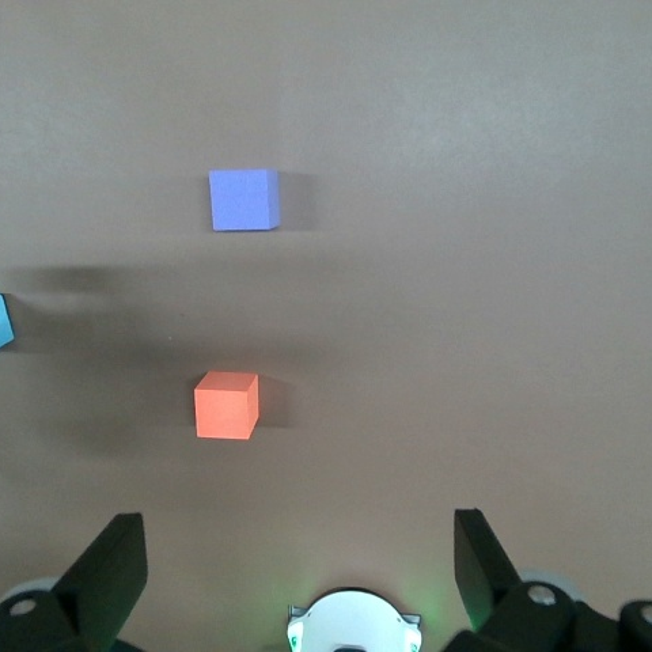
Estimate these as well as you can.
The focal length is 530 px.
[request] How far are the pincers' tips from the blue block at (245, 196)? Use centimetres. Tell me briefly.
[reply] approx 42.3 centimetres
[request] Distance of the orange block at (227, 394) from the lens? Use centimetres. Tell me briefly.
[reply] Around 59.7 centimetres.
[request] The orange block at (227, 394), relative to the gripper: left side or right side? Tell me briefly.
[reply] I'd say left.
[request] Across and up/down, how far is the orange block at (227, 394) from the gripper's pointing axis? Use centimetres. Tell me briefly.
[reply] It's 10.7 centimetres left and 6.6 centimetres down.
